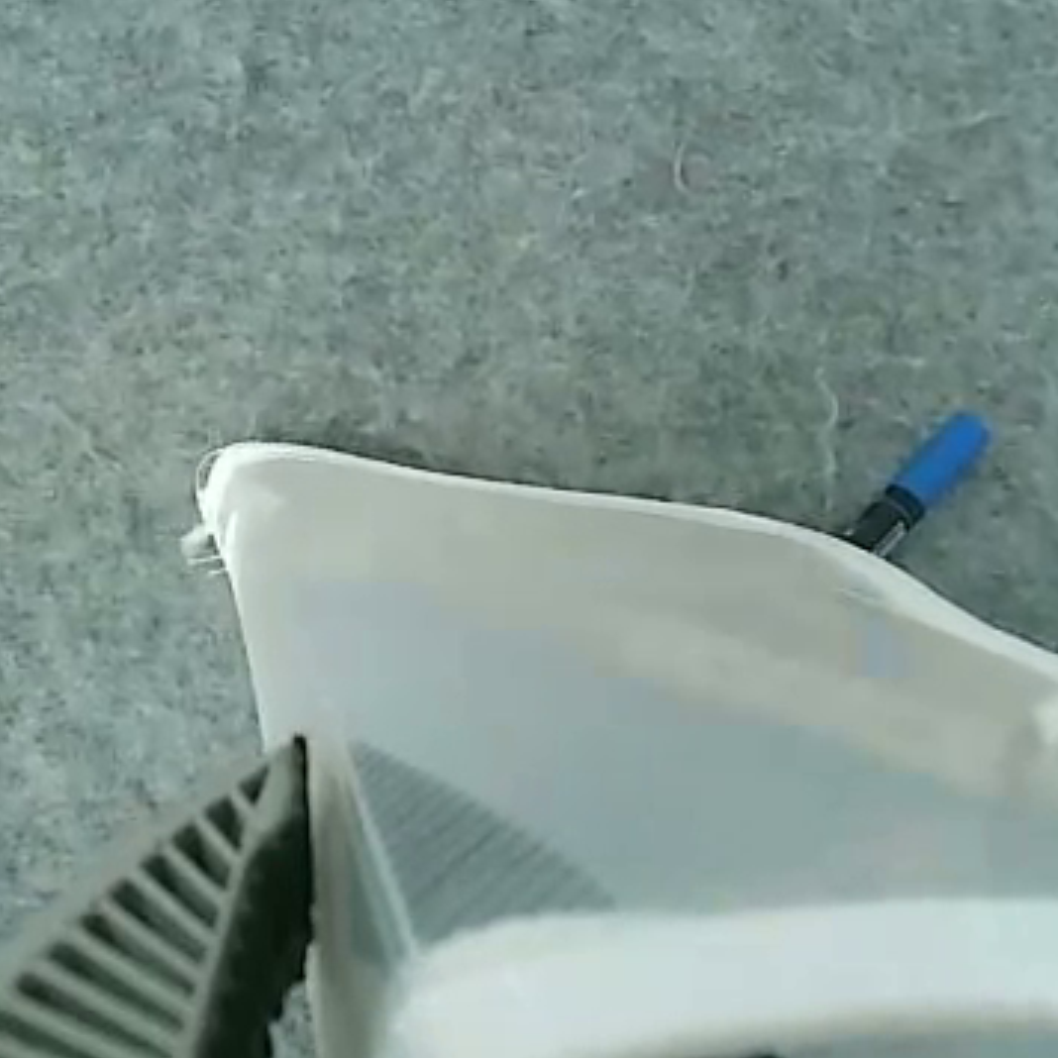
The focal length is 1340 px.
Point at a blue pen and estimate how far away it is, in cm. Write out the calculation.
Location: (937, 468)
Edge pixels: (862, 544), (981, 420)
Size in the image = √((981 - 862)² + (544 - 420)²) = 172 px
Physical size ≈ 3.7 cm
Depth = focal length · physical size / size in the image = 1340 · 3.7 / 172 = 28.8 cm
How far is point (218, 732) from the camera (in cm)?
27.5
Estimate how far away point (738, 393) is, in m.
0.291
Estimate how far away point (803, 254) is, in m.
0.298
